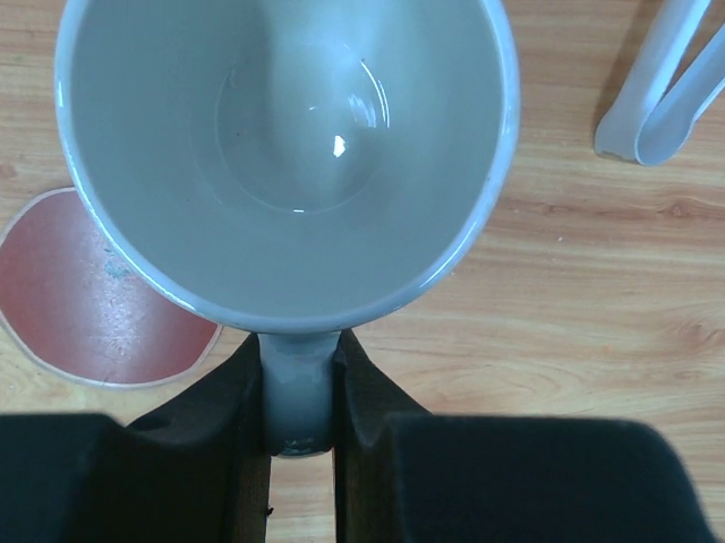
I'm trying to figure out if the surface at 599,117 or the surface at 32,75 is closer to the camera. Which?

the surface at 32,75

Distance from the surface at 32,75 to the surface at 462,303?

about 0.182 meters

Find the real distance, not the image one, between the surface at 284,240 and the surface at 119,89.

about 0.051 meters

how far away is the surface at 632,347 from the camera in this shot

about 0.225 meters

